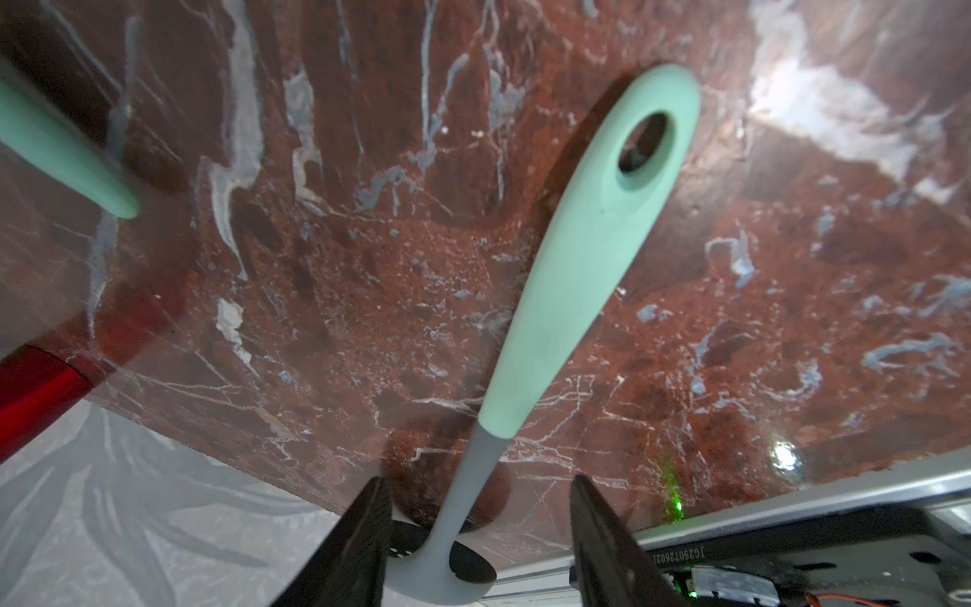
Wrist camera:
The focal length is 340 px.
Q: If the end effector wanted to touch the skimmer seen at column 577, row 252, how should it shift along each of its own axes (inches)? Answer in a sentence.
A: The move is 0.9 inches right, 2.4 inches up and 0.6 inches forward.
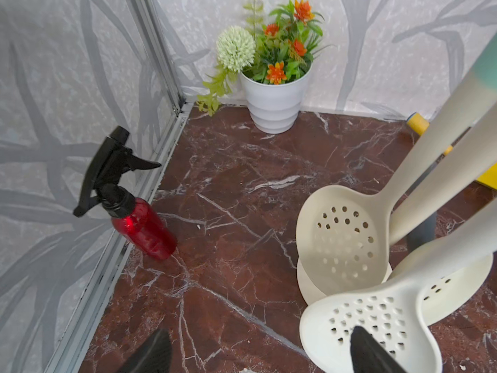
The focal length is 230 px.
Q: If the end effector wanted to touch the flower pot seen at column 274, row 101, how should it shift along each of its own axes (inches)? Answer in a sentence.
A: The move is 0.9 inches right, 2.3 inches up and 14.7 inches forward.
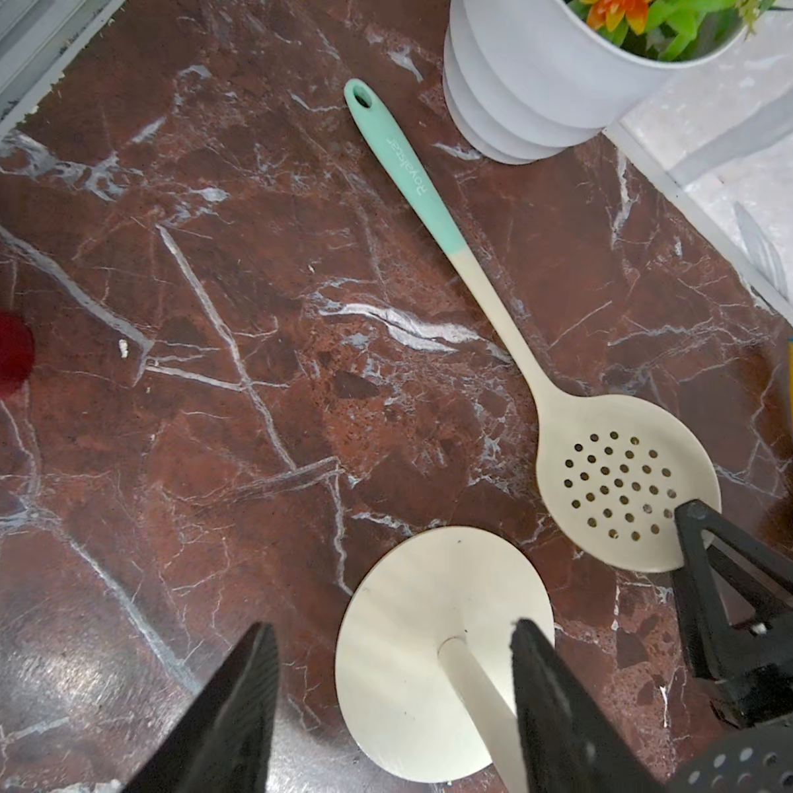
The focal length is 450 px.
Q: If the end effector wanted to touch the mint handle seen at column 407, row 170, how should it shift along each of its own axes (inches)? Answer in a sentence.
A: The move is 0.2 inches right, 3.1 inches up and 8.9 inches forward.
